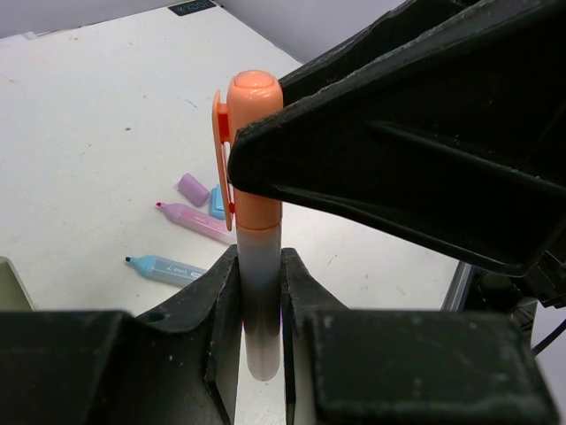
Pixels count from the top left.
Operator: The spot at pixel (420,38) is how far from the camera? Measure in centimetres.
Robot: 7.8 centimetres
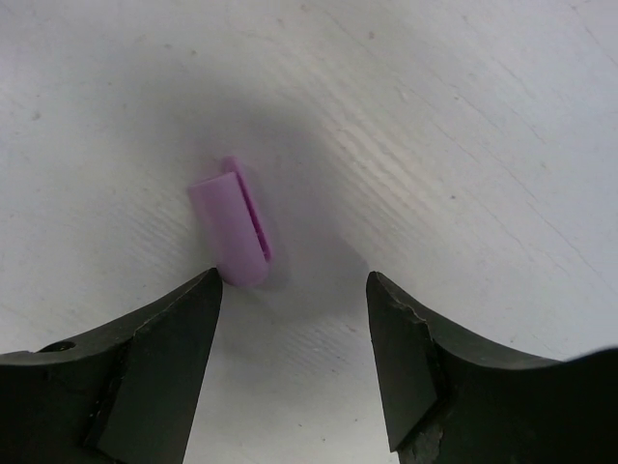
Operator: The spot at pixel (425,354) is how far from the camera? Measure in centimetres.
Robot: 7.7 centimetres
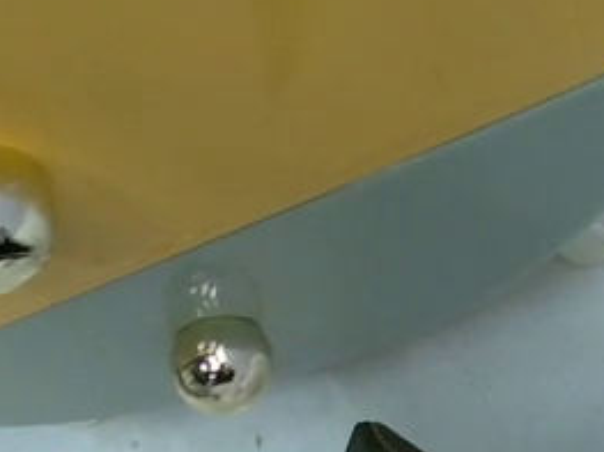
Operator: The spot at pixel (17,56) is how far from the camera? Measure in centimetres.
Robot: 11.8 centimetres
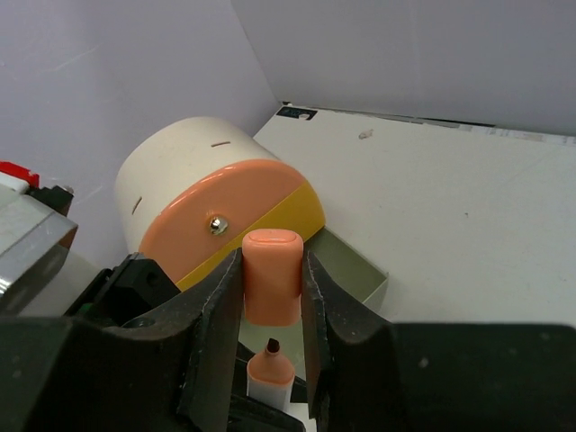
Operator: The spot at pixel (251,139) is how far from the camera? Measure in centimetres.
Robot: 43.6 centimetres
